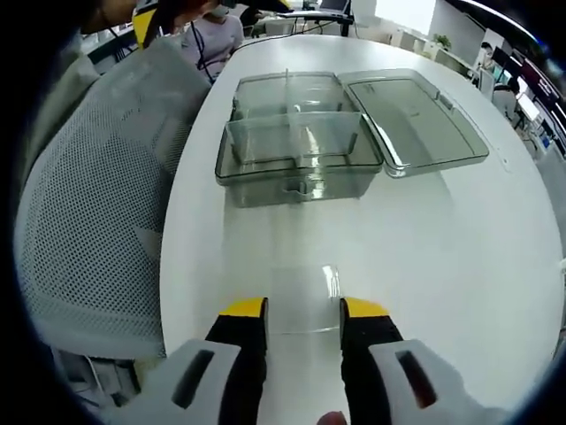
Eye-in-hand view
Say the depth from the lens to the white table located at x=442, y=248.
Approximately 135 mm.
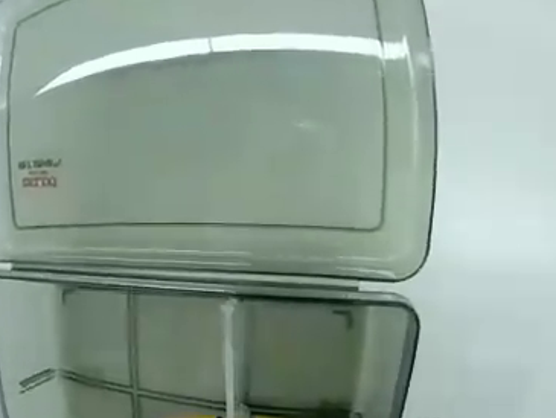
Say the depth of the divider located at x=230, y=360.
Approximately 123 mm.
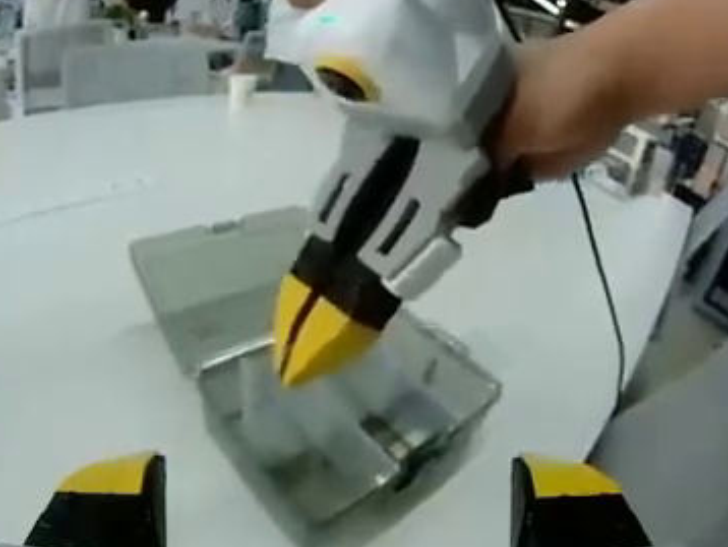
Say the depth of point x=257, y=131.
Approximately 843 mm.
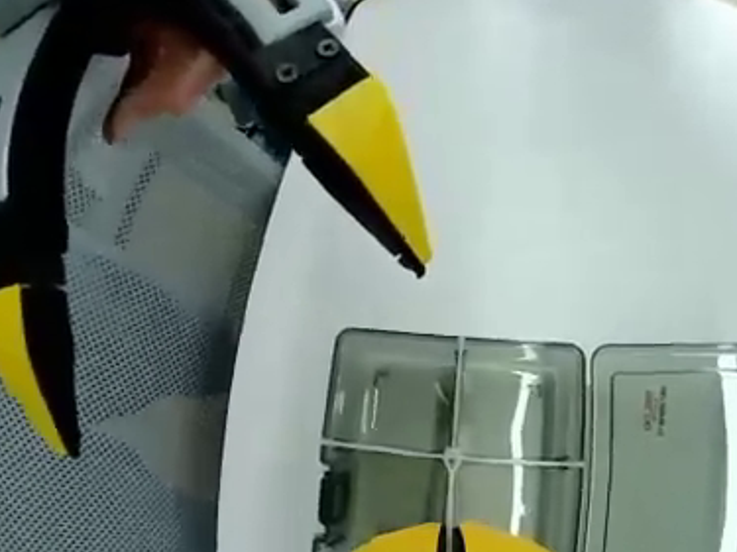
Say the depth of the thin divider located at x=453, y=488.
Approximately 189 mm.
